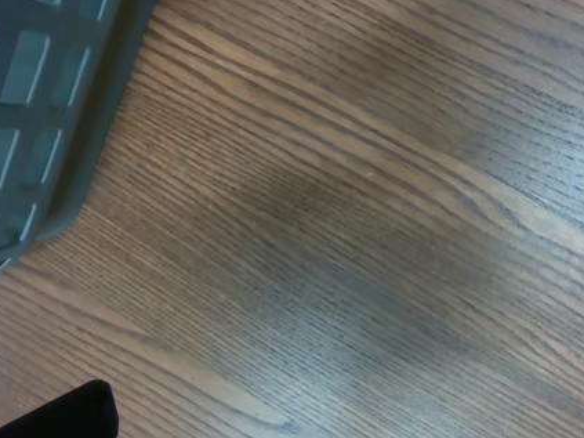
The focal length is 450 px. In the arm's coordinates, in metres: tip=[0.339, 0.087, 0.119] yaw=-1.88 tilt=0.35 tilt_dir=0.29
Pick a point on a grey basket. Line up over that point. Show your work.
Grey basket: pixel (10, 127)
Spot straight below the gripper: (396, 273)
Error right in the picture ≈ -0.139 m
Error up in the picture ≈ 0.064 m
Picture right, in the arm's axes = (cos(yaw), sin(yaw)) = (cos(-1.88), sin(-1.88)) = (-0.304, -0.953)
Picture up, in the arm's axes = (-sin(yaw), cos(yaw)) = (0.953, -0.304)
Move = error right * picture right + error up * picture up = -0.139 * (-0.304, -0.953) + 0.064 * (0.953, -0.304) = (0.103, 0.113) m
Target = tip + move = (0.339, 0.087) + (0.103, 0.113) = (0.442, 0.200) m
Distance to move = sqrt(0.103^2 + 0.113^2) = 0.153 m
Lined up to begin with (within 0.02 m)? 0.153 >= 0.02, so no
